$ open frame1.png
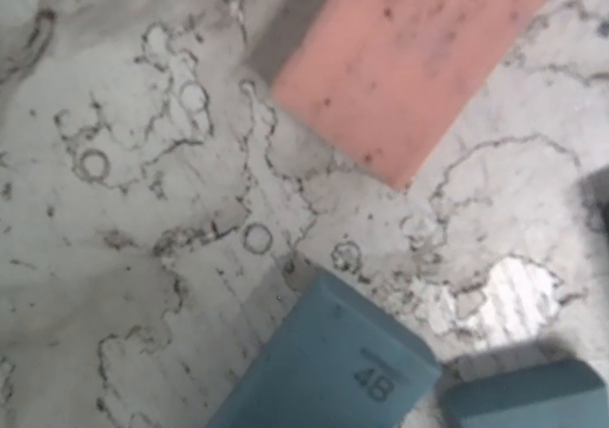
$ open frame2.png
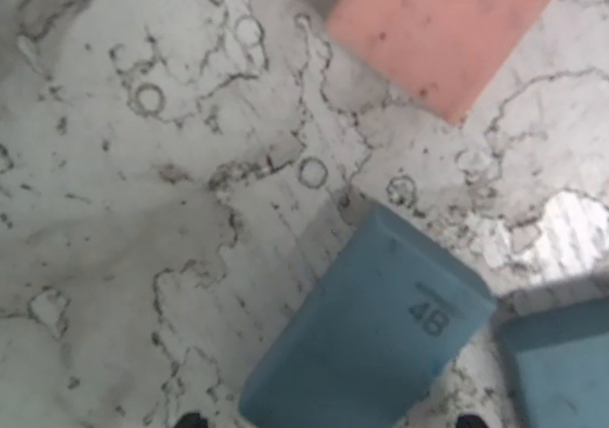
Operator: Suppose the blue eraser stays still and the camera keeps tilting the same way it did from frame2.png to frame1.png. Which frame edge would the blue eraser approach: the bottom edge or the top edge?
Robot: the bottom edge
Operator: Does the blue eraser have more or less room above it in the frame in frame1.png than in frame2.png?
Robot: more
